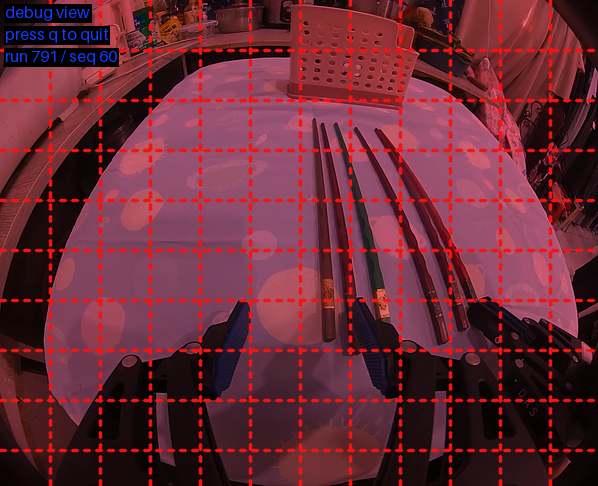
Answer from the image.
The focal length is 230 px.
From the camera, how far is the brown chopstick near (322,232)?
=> 6.6 in
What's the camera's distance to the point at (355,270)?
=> 6.1 in
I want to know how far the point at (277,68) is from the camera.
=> 14.6 in
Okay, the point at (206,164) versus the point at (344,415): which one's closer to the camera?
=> the point at (344,415)
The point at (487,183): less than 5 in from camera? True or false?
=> false
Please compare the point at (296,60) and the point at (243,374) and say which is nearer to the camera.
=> the point at (243,374)
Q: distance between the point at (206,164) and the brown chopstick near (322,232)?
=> 5.2 in
